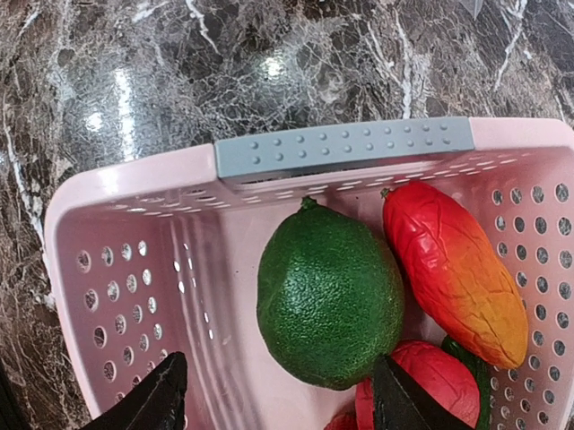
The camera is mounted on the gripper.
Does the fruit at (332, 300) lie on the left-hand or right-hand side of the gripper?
Right.
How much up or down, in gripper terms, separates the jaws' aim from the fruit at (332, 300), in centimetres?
Up 1.3 centimeters.
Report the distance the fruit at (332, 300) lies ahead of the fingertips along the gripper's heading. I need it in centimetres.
Approximately 2.1 centimeters.
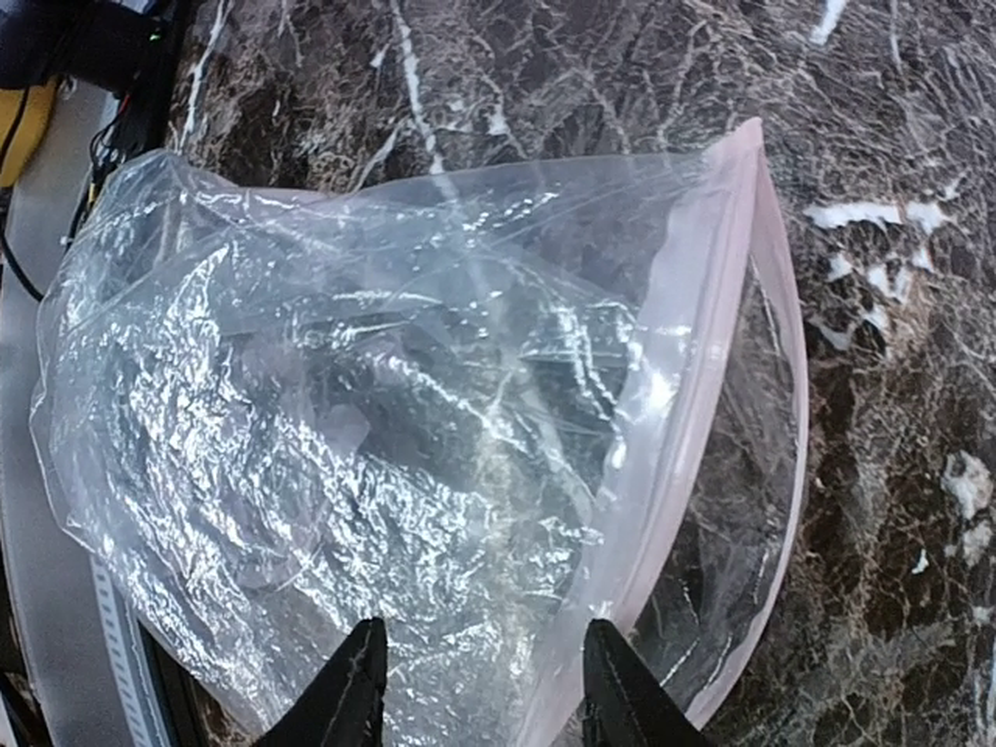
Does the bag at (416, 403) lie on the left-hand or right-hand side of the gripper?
Left.
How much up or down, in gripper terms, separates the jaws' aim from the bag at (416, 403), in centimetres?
Up 1.1 centimeters.
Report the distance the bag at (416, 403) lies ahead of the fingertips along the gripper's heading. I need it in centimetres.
Approximately 7.8 centimeters.
